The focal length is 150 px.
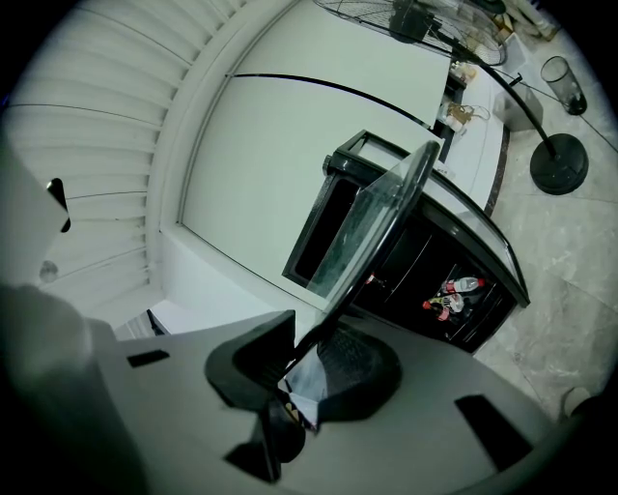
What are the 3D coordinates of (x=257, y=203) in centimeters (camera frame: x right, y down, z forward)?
(-43.2, -33.4, 115.6)

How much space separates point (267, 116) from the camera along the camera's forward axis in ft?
3.118

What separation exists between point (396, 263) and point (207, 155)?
1839mm

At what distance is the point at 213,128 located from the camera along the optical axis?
3.547ft

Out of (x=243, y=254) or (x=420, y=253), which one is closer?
(x=420, y=253)

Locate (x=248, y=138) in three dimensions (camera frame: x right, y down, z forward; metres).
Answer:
(-0.513, -0.891, 1.031)

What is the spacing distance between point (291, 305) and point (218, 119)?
1947 millimetres

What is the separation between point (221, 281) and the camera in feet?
3.969

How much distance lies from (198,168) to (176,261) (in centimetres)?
108.4

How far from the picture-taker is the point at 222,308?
131.3 centimetres

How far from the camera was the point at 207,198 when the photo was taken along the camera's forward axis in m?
1.277

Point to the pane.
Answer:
(373, 226)

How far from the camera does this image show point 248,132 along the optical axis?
3.340 feet

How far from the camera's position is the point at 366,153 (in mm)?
440

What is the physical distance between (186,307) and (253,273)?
1.281 m

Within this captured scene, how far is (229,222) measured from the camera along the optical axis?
127.6cm

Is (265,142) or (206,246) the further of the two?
(206,246)

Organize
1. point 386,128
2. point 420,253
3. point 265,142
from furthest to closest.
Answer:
point 265,142 > point 386,128 > point 420,253
